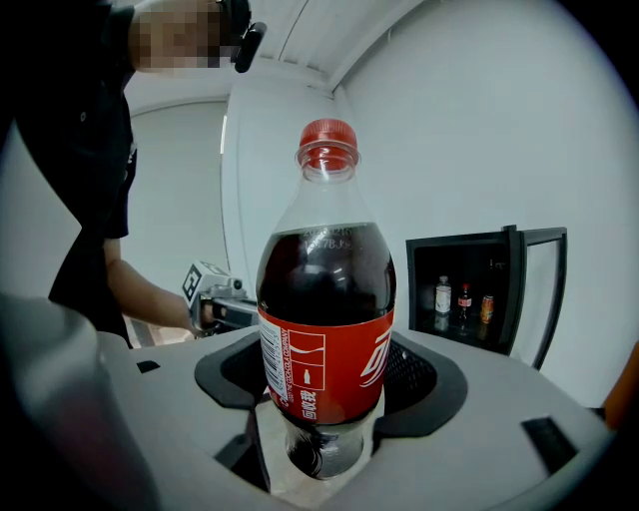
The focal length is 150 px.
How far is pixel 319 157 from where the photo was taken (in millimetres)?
68

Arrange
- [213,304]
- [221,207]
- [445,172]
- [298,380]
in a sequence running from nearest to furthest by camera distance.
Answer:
[298,380] < [213,304] < [445,172] < [221,207]

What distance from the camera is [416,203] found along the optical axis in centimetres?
84.2

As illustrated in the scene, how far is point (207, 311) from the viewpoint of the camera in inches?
7.55

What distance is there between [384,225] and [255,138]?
1.127 m

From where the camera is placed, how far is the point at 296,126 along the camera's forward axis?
3.169 feet

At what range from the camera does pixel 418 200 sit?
827 millimetres

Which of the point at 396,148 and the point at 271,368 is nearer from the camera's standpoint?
the point at 271,368

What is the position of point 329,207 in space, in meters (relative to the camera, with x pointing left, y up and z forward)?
(-0.004, 0.021, 0.065)

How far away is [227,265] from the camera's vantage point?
0.858 metres

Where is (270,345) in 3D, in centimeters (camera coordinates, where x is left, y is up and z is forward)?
(2.4, -4.2, 6.1)

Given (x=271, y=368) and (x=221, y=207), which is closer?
(x=271, y=368)

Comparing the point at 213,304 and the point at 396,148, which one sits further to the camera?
the point at 396,148

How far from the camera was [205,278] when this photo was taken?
0.201m

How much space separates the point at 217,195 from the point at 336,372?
3.718ft

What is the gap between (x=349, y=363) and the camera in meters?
0.055

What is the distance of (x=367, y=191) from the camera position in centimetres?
117.7

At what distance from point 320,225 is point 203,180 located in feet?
3.842

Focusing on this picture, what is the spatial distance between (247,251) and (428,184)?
117.2 cm

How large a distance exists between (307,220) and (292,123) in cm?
136.5

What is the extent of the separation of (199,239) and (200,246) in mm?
44

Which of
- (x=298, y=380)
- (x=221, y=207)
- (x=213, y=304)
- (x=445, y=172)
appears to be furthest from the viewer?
(x=221, y=207)

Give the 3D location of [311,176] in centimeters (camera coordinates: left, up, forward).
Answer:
(0.5, 3.9, 7.0)
